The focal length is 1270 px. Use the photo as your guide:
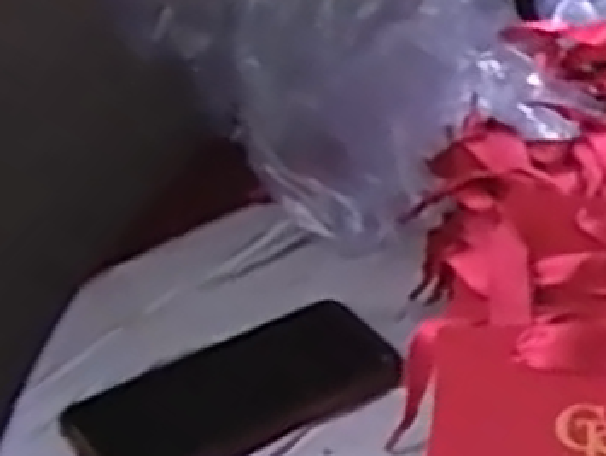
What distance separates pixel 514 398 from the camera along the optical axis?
1.820ft

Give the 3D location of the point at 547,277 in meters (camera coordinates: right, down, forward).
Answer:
(0.118, 0.024, 0.609)

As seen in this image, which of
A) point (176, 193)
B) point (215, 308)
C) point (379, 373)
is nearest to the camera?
point (379, 373)

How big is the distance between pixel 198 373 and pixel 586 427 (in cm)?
21.8

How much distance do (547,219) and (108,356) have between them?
0.242 meters

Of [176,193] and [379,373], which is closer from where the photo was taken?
[379,373]

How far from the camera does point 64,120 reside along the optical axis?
33.96 inches

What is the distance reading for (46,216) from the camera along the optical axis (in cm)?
92.0

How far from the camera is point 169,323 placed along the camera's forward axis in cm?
71.3

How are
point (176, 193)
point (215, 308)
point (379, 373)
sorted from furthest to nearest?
point (176, 193)
point (215, 308)
point (379, 373)

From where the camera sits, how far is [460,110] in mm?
823

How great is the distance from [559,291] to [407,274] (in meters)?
0.131

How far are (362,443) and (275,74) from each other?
0.277m

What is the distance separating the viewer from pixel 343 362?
65.4cm

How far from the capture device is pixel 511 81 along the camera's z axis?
34.21 inches

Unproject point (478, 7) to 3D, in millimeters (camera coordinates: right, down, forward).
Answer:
(133, -167, 963)

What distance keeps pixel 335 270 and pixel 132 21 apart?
238 mm

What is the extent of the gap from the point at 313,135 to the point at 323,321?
16.1 cm

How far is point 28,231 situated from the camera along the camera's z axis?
92.5 centimetres

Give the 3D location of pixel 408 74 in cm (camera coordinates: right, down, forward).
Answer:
(6.8, -9.8, 81.9)

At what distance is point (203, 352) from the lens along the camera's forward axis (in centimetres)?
68.4
